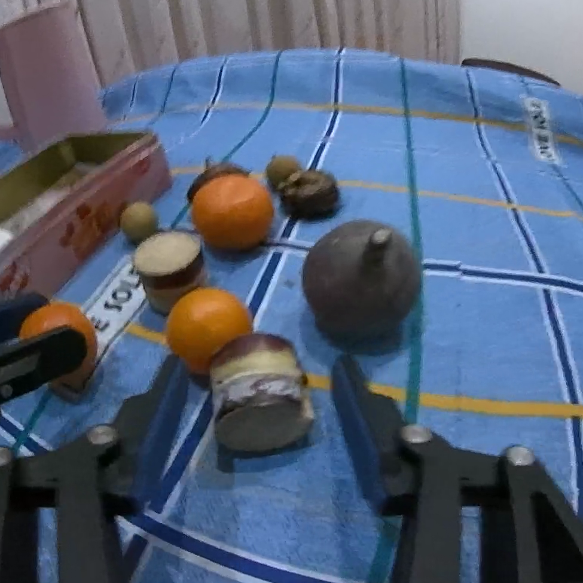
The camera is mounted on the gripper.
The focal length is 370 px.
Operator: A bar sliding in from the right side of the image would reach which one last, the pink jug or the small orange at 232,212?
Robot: The pink jug
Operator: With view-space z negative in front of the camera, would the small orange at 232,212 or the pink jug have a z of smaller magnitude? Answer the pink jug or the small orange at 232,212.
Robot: The small orange
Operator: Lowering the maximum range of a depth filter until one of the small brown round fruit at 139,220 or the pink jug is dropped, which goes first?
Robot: The pink jug
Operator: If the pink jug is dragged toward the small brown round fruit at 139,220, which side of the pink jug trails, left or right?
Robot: Left
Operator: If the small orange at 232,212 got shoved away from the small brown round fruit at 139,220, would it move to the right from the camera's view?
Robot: Yes
